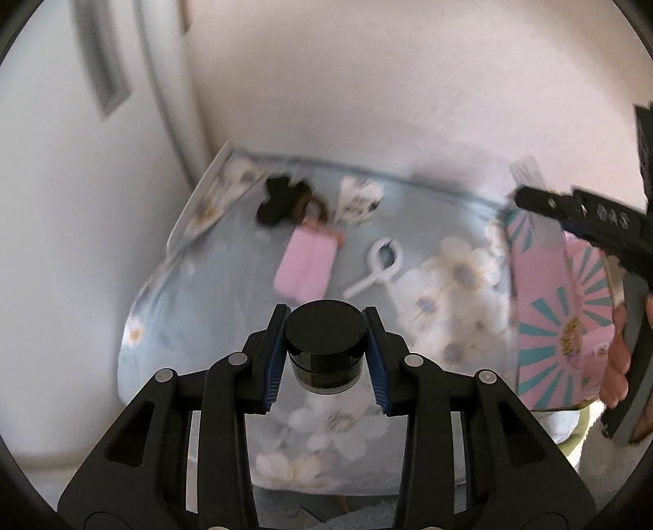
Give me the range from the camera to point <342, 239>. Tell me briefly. 0.310 meters or so.
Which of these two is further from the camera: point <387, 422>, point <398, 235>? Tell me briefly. Looks like point <398, 235>.
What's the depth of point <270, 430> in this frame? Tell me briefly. Looks like 0.203 meters.
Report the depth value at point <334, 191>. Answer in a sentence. I'd say 0.346 meters.
